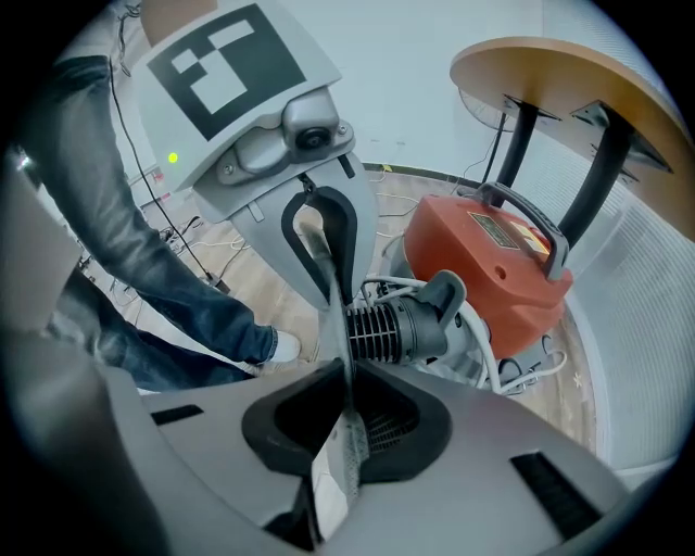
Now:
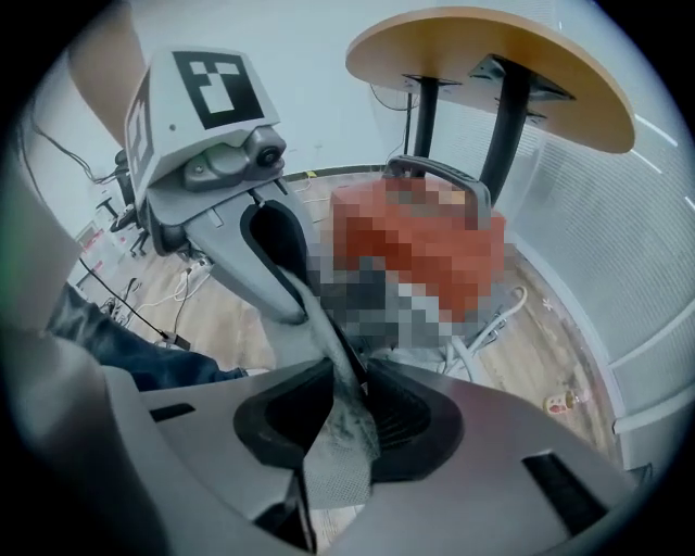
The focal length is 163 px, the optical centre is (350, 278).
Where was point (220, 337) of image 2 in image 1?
[263, 294]
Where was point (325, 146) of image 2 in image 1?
[407, 144]
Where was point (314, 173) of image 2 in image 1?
[390, 167]
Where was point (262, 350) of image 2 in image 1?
[296, 318]
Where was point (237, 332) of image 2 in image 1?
[279, 295]
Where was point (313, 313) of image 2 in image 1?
moved
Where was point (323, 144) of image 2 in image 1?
[405, 142]
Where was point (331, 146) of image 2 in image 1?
[414, 145]
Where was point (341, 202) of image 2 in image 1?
[434, 214]
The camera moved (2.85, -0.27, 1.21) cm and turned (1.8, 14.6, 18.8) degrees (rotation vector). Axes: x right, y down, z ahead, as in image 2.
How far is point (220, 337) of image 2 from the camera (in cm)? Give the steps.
In image 1: (263, 294)
Lens distortion: too large to triangulate
Depth ≈ 49.2 cm
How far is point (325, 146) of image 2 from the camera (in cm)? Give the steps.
In image 1: (407, 144)
Lens distortion: too large to triangulate
Depth ≈ 136.9 cm
